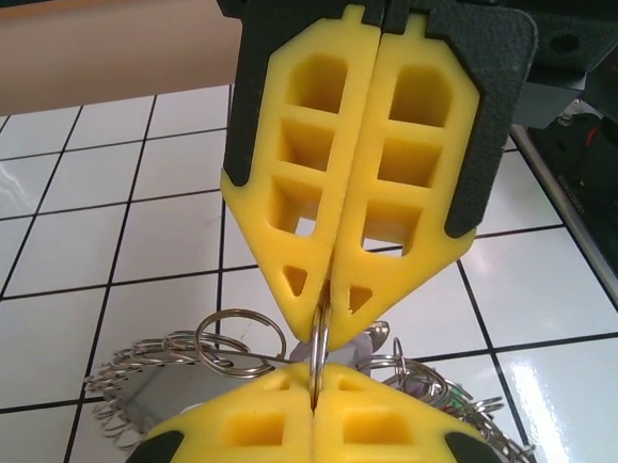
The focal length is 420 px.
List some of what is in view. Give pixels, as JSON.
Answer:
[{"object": "keyring", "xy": [319, 349]}]

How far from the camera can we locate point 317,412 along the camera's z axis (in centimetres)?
7.0

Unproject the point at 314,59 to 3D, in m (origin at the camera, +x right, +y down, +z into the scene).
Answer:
(0.001, -0.033, 0.081)

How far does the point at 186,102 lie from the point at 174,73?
88mm

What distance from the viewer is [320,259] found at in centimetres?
8.4

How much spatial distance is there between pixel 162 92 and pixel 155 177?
219mm

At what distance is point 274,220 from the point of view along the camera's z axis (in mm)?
90

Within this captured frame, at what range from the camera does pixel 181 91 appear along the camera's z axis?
24.02 inches

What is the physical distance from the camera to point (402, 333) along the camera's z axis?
0.314 m

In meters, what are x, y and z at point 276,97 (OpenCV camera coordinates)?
(-0.006, -0.026, 0.082)

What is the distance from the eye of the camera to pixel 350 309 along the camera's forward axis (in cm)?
8.6

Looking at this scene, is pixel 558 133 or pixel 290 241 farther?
pixel 558 133

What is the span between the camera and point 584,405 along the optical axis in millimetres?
270

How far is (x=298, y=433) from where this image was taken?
0.064m

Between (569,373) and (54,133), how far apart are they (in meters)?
0.590

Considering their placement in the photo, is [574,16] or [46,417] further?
[46,417]

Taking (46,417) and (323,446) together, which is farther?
(46,417)
